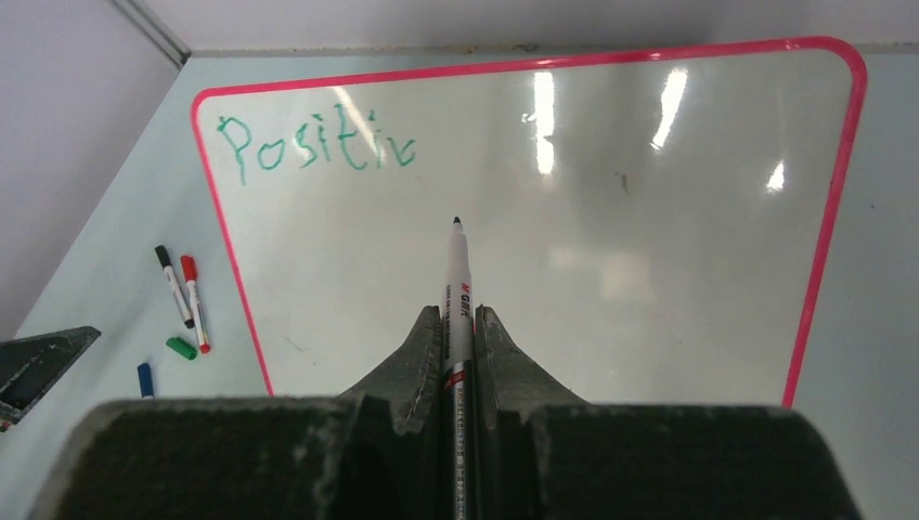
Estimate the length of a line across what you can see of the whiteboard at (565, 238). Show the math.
True size ~ 42.2 cm
Opposite edges: (233, 264), (834, 218)
Size in the image = sqrt((834 - 233)**2 + (264 - 218)**2) = 603 px
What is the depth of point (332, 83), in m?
0.30
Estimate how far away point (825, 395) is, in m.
0.36
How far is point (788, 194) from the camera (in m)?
0.25
